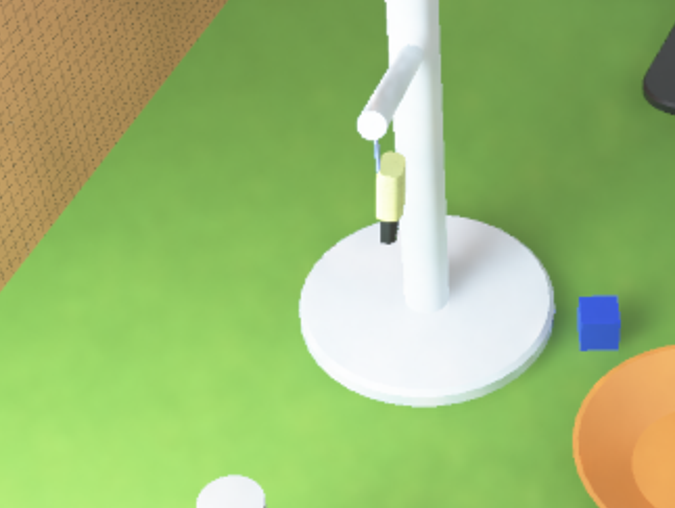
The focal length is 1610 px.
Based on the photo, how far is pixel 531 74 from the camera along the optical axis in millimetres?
1112

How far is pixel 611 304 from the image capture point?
36.14 inches

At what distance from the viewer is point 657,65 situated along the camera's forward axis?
43.08 inches

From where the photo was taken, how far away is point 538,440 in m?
0.88

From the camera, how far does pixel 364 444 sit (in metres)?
0.89

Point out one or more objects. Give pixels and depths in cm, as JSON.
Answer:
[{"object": "plug", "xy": [391, 195], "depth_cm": 71.3}]

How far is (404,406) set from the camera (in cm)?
90.3
